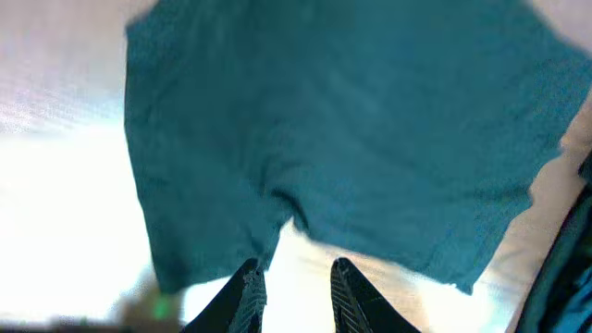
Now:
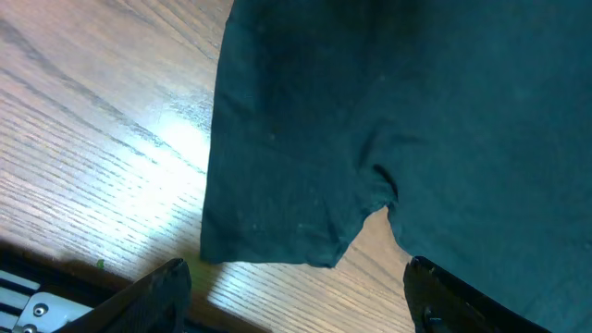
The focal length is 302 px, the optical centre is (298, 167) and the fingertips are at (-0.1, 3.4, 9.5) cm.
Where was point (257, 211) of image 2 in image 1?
[194, 248]
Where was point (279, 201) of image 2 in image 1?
[208, 235]
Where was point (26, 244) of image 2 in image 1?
[20, 323]
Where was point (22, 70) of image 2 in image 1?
out of view
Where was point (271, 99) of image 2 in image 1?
[177, 166]
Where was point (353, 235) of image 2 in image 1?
[275, 243]
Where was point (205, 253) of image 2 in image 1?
[164, 289]
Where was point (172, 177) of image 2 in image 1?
[120, 244]
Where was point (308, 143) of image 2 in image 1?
[216, 189]
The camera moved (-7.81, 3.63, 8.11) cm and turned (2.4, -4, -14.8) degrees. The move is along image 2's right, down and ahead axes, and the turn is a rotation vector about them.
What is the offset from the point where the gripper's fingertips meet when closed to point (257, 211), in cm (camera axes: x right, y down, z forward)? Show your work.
In image 1: (194, 248)
Lens distortion: small
Corrected for the turn = (194, 248) rotated by (-2.4, 4, 14.8) degrees = (197, 233)
Disparity in x = 197 - 257 = -60 px
Pixels from centre = 197 - 298 = -101 px
Depth = (focal length * move right - pixels from centre * move ahead) / disparity = (302 * (-7.81) - (-101) * 8.11) / (-60) = (-2358.62 - (-819.11)) / (-60) = -1539.51 / (-60) = 25.7 cm
Right of the camera = (x - centre x) * depth / focal length = (257 - 298) * 25.7 / 302 = -3.5 cm
Down from the camera = (y - centre y) * depth / focal length = (211 - 167) * 25.7 / 302 = 3.7 cm
Offset = (right, down, depth) - fingertips = (-3.5, 3.7, 25.7) - (-0.1, 3.4, 9.5) = (-3.4, 0.3, 16.2) cm
Is that point where the fingertips would close? no
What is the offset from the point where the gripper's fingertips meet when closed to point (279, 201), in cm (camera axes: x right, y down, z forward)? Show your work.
In image 1: (208, 235)
Lens distortion: small
Corrected for the turn = (208, 235) rotated by (-2.4, 4, 14.8) degrees = (214, 224)
Disparity in x = 214 - 279 = -65 px
Pixels from centre = 214 - 298 = -84 px
Depth = (focal length * move right - pixels from centre * move ahead) / disparity = (302 * (-7.81) - (-84) * 8.11) / (-65) = (-2358.62 - (-681.24)) / (-65) = -1677.38 / (-65) = 25.8 cm
Right of the camera = (x - centre x) * depth / focal length = (279 - 298) * 25.8 / 302 = -1.6 cm
Down from the camera = (y - centre y) * depth / focal length = (201 - 167) * 25.8 / 302 = 2.9 cm
Offset = (right, down, depth) - fingertips = (-1.6, 2.9, 25.8) - (-0.1, 3.4, 9.5) = (-1.5, -0.5, 16.3) cm
Is that point where the fingertips would close? no
